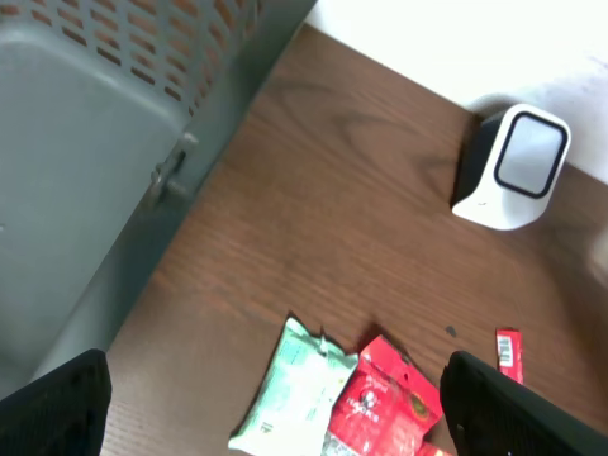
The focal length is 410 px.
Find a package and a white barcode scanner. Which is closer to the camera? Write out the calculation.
Package: pixel (310, 371), depth ≈ 39.8 cm
White barcode scanner: pixel (513, 158), depth ≈ 44.4 cm
Compare the depths: 39.8 < 44.4
Closer to the camera: package
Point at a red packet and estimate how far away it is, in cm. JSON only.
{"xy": [511, 340], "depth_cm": 48.4}
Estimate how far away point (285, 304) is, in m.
0.43
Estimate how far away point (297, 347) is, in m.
0.41
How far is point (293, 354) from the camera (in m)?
0.40
